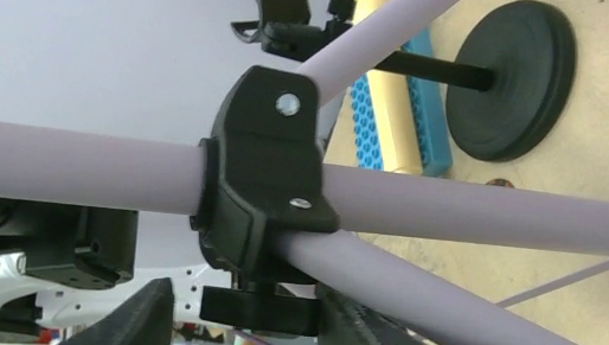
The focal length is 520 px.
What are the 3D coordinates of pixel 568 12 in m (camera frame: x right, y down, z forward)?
(0.169, -0.103, 0.364)

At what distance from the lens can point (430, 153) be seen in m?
0.458

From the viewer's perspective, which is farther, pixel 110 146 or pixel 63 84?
pixel 63 84

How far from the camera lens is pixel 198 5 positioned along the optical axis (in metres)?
0.648

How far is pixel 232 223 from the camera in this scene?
115mm

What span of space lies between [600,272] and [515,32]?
0.561 ft

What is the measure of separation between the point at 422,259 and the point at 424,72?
17.9 cm

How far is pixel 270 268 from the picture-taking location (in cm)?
11.4

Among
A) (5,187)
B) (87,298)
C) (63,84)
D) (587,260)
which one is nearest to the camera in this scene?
(5,187)

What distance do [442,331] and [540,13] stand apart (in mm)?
321

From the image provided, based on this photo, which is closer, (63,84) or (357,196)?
(357,196)

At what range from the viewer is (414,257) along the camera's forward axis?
0.492 meters

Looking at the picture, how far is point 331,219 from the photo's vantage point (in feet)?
0.372

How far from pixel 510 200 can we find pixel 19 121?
680 mm

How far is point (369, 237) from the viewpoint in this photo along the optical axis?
0.578 metres

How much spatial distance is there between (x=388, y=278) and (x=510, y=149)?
0.301 m

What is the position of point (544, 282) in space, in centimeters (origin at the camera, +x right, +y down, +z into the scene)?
(15.5, 7.2, 34.7)

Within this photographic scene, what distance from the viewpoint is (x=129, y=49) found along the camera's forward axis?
0.654 metres

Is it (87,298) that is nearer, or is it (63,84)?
(87,298)

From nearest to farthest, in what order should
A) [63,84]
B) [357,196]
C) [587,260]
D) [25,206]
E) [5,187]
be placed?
[5,187]
[357,196]
[25,206]
[587,260]
[63,84]

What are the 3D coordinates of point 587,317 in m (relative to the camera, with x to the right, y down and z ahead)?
(0.165, 0.086, 0.313)

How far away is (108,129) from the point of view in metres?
0.701
